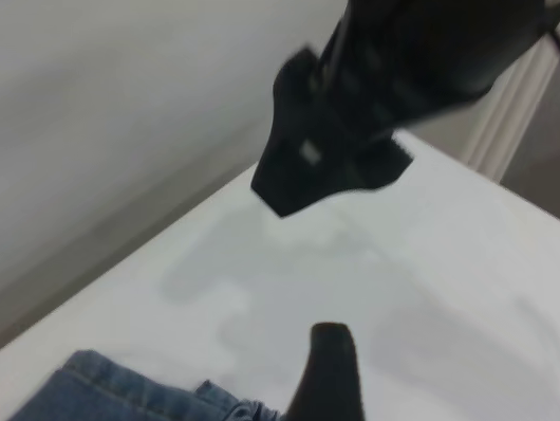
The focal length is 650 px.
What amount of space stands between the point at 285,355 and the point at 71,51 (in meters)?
0.225

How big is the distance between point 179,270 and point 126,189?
0.107m

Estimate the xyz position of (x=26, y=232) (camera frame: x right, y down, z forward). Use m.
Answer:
(-0.172, 0.015, 0.441)

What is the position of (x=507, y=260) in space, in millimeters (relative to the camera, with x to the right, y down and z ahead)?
(161, 36, 461)

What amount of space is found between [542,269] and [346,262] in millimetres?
139

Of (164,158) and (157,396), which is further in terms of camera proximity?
(164,158)

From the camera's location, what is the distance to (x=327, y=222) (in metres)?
0.469

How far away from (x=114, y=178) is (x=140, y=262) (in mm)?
86

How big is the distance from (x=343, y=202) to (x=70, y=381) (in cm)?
23.0

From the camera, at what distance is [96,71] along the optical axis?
416 millimetres

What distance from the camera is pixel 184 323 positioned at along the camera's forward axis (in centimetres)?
40.2

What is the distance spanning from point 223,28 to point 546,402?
0.340m

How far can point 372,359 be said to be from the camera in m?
0.398

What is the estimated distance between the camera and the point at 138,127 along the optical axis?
478mm

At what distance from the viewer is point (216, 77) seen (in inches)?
20.44

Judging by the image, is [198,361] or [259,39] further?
[259,39]

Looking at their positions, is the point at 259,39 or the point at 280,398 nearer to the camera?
the point at 280,398

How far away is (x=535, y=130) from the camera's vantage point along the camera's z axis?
95.3 centimetres

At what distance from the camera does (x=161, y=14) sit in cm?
43.4

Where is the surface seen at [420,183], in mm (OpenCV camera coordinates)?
(109, -21, 506)

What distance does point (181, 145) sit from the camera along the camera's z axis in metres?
0.531
